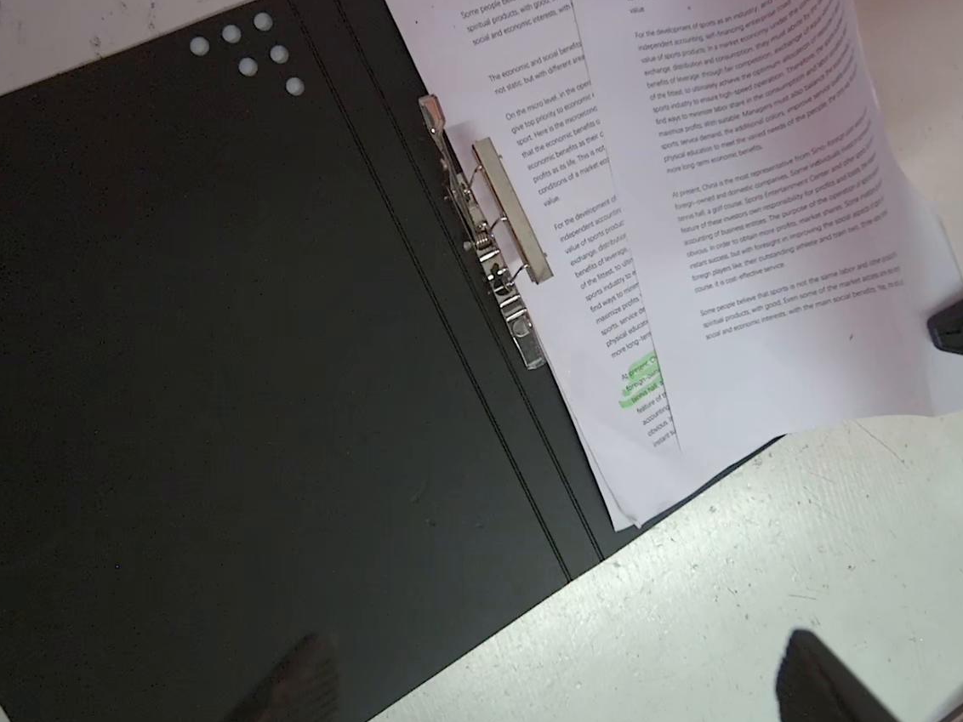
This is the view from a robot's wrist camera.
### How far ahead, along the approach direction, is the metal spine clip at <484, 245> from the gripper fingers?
The metal spine clip at <484, 245>: 21.7 cm.

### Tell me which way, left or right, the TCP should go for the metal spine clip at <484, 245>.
Easy: left.

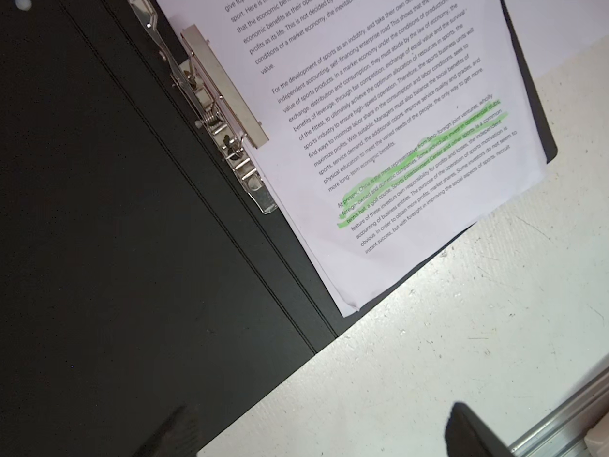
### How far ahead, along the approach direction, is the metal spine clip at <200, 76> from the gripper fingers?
The metal spine clip at <200, 76>: 15.6 cm.

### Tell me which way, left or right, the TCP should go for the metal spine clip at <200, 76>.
Easy: left.

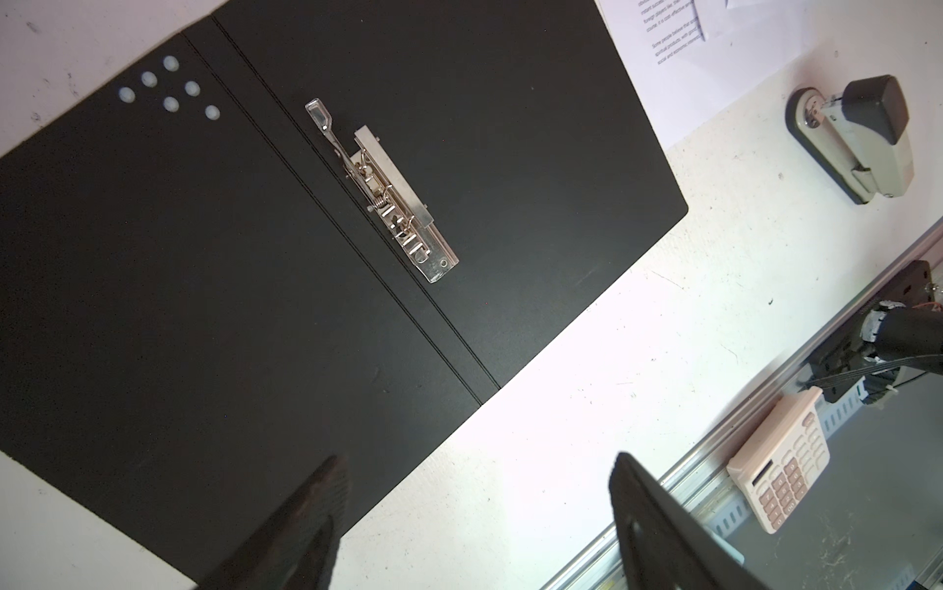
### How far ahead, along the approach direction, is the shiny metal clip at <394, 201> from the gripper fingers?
The shiny metal clip at <394, 201>: 17.9 cm.

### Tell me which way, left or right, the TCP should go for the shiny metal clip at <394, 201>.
Easy: left.

